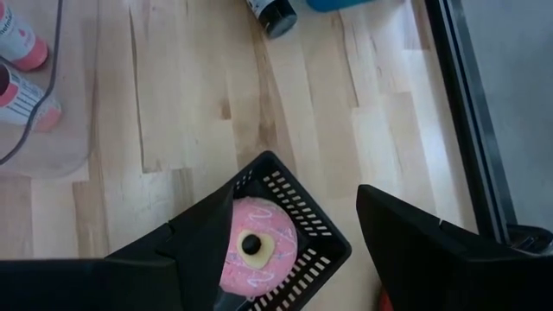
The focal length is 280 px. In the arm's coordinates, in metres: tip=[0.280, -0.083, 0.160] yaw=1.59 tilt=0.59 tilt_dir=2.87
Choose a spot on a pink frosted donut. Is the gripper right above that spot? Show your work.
Pink frosted donut: at (260, 218)
Going straight down, the gripper lands at: (256, 206)
Error right in the picture ≈ 0.004 m
Error up in the picture ≈ -0.011 m
Picture right, in the arm's axes = (cos(yaw), sin(yaw)) = (cos(1.59), sin(1.59)) = (-0.019, 1.000)
Picture up, in the arm's axes = (-sin(yaw), cos(yaw)) = (-1.000, -0.019)
Move = error right × picture right + error up × picture up = 0.004 × (-0.019, 1.000) + (-0.011) × (-1.000, -0.019) = (0.011, 0.004) m
Goal = tip + move = (0.280, -0.083) + (0.011, 0.004) = (0.291, -0.079) m
Distance to move = √(0.011² + 0.004²) = 0.012 m
Lined up (within 0.02 m)? 0.012 < 0.02, so yes
